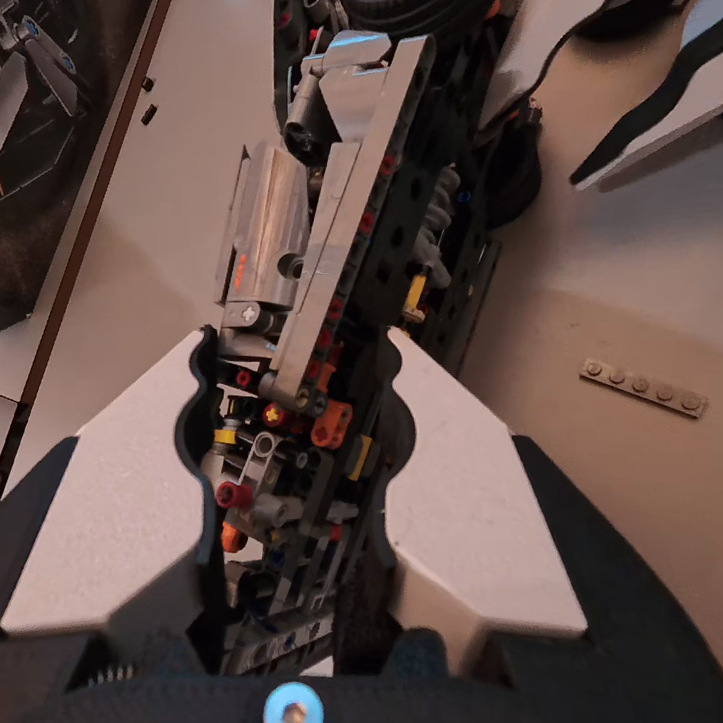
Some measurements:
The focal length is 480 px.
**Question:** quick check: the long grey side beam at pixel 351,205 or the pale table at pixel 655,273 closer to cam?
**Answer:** The long grey side beam

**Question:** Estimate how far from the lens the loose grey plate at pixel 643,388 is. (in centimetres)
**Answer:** ~19.7 cm

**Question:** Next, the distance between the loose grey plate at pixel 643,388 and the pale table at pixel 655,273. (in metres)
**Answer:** ~0.048 m

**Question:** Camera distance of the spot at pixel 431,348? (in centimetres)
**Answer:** ~20.0 cm

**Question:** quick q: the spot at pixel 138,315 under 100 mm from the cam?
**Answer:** No

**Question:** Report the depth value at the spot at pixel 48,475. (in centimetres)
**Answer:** ~7.6 cm

